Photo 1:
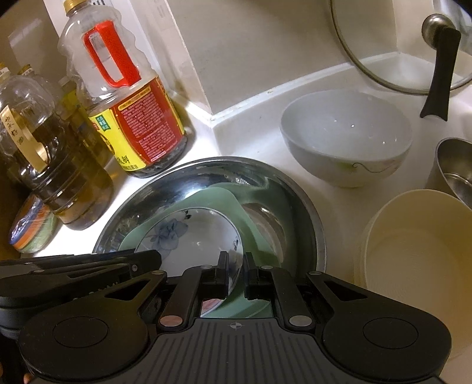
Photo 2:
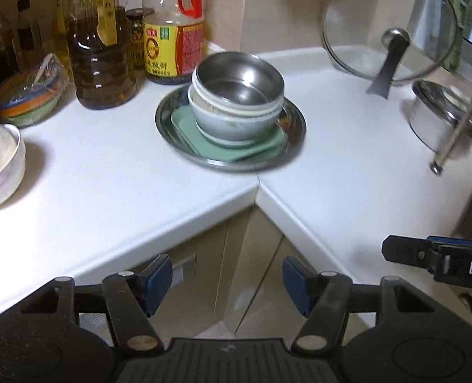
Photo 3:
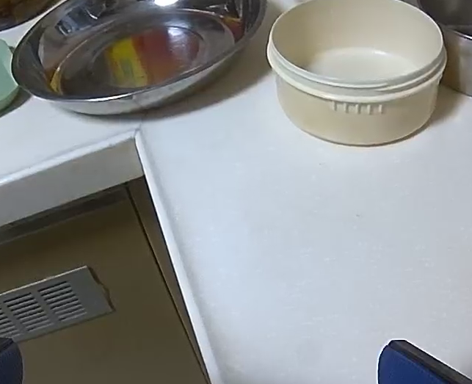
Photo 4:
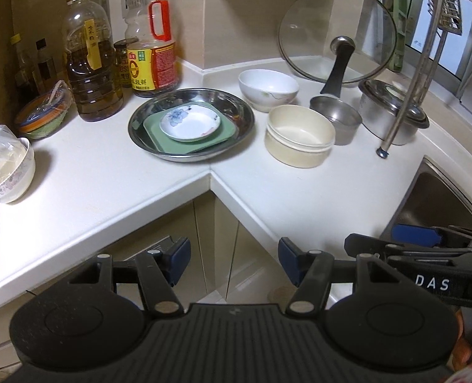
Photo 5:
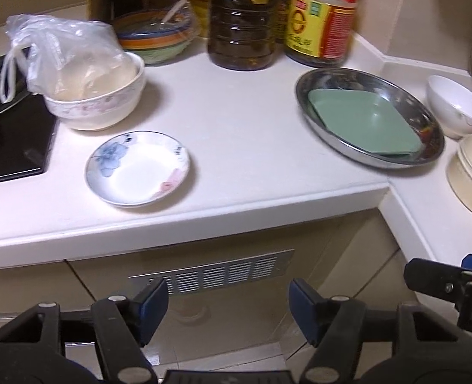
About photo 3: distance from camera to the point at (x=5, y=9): 541 millimetres.
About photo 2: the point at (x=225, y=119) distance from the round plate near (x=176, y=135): 86 millimetres.
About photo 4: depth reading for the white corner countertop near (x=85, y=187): 296 millimetres.
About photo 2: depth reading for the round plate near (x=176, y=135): 380 millimetres.
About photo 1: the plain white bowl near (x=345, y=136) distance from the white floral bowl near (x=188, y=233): 177 millimetres.
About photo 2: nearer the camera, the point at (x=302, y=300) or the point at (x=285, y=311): The point at (x=302, y=300).
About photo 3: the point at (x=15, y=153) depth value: 395 millimetres.
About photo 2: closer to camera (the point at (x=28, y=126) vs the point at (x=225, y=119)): The point at (x=225, y=119).
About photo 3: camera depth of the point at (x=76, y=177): 388 millimetres.
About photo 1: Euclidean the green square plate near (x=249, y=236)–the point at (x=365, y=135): 151 millimetres.
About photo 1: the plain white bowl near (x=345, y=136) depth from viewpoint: 197 millimetres.
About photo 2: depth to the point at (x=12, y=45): 394 millimetres.
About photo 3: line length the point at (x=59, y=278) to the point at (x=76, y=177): 138 millimetres.
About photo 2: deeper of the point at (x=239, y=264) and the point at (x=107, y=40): The point at (x=239, y=264).
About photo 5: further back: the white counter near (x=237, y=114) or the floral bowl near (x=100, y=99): The white counter.
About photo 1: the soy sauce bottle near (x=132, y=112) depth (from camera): 231 millimetres.
